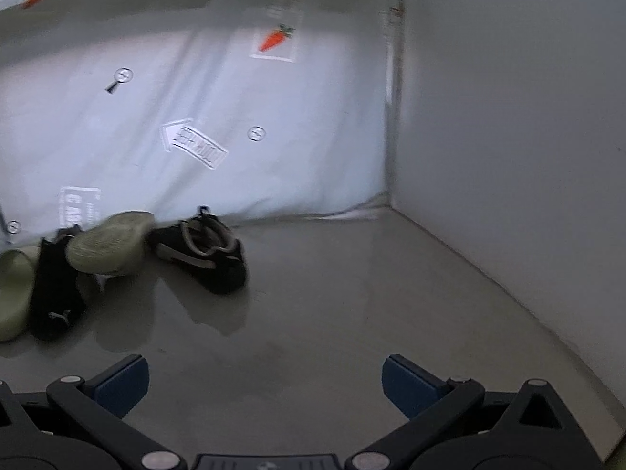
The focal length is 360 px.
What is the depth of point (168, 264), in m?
0.611
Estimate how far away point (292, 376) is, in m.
0.398
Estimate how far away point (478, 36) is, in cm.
43.2
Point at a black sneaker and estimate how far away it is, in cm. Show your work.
Position in the image: (198, 243)
Edge pixels: (175, 225), (239, 287)
Size in pixels = sqrt((239 - 175)^2 + (287 - 225)^2) = 89 px
Physical size ≈ 13.6 cm
Depth = focal length * physical size / size in pixels = 360 * 13.6 / 89 = 55.0 cm
